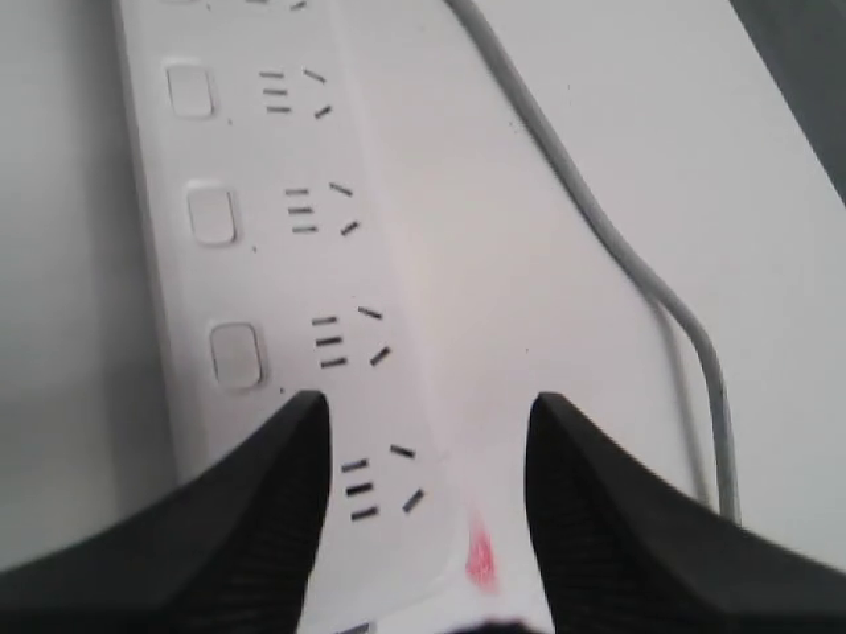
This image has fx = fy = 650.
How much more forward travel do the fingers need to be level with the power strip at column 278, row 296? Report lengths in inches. 2.9
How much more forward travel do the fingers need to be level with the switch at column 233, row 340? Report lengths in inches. 2.4
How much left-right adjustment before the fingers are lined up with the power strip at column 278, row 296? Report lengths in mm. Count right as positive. -42
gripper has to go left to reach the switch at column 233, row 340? yes
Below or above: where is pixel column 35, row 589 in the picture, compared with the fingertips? below
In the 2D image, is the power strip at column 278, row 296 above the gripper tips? yes
